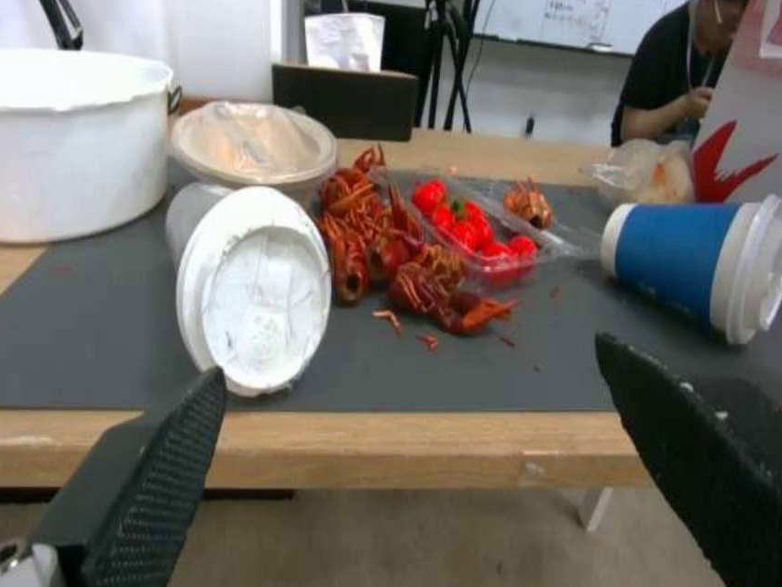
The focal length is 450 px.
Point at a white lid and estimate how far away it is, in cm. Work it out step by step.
Location: (253, 286)
Edges: (176, 291), (330, 291)
Apparent span = 330 − 176 = 154 px
True span ≈ 9.0 cm
Distance from the camera = focal length × true span / apparent span = 450 × 9.0 / 154 = 26.3 cm
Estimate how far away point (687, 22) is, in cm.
179.7
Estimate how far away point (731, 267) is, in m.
0.328
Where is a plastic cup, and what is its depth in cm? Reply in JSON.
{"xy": [715, 263], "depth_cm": 33.6}
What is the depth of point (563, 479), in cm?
27.7
